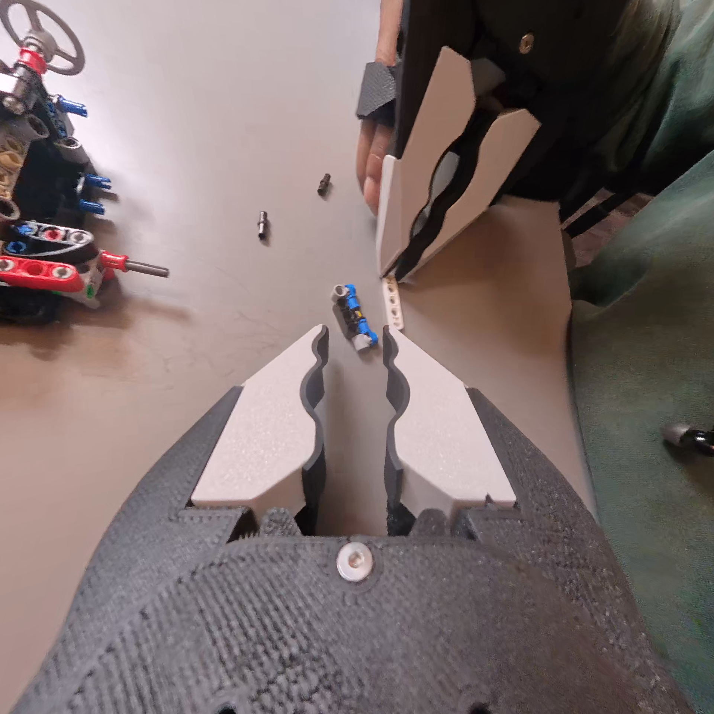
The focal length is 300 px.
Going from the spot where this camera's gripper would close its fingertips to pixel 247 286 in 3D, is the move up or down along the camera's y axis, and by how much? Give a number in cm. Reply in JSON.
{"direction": "up", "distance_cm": 2.4}

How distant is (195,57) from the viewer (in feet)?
0.641

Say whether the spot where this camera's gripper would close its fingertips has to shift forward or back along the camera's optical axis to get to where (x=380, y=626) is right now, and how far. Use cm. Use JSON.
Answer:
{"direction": "back", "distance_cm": 10.9}

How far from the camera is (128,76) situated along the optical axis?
17.4cm

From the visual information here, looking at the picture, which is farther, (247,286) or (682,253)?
(682,253)

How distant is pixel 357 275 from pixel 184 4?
226 mm

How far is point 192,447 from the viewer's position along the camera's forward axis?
0.075 meters

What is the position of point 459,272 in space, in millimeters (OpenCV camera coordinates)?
(76, -62, 222)

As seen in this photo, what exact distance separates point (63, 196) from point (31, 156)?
0.057 ft

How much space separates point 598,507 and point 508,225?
8.74 inches

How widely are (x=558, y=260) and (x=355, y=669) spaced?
322 millimetres

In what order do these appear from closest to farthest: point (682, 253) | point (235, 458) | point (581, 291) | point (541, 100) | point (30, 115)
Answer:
1. point (235, 458)
2. point (30, 115)
3. point (541, 100)
4. point (682, 253)
5. point (581, 291)

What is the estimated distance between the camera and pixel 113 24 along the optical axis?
0.181 metres

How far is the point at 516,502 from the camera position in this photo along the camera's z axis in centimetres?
6.3

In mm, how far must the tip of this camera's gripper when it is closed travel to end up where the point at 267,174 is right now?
120

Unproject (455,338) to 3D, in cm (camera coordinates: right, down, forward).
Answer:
(6.6, -1.3, 20.1)

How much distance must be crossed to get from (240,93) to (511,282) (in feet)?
0.771

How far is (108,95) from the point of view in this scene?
6.52 inches

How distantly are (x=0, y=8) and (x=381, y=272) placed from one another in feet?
0.583

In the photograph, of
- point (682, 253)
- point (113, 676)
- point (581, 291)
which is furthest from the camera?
point (581, 291)

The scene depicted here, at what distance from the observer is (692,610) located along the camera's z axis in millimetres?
147

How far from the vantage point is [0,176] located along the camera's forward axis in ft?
0.354

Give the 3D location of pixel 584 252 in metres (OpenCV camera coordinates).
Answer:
(1.172, -0.537, 1.543)

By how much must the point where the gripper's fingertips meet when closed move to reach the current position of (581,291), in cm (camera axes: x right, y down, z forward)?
(20.0, -4.4, 11.4)

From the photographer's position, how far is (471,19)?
114 mm

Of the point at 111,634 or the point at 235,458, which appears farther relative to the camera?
the point at 235,458
